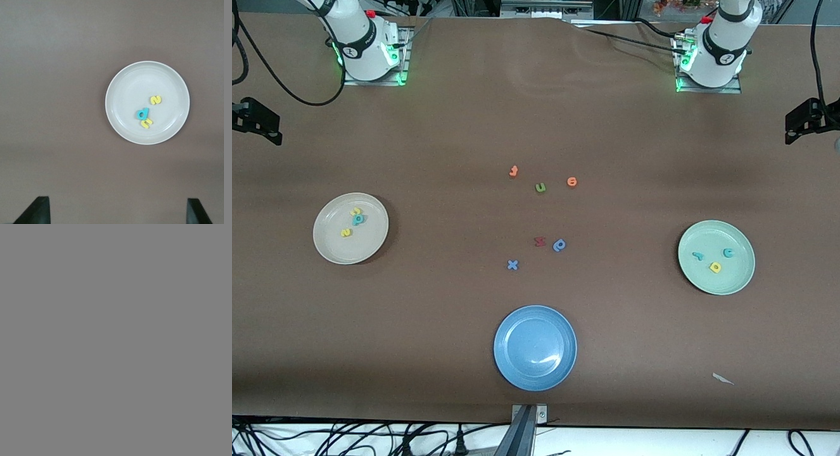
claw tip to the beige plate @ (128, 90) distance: 16.4 inches
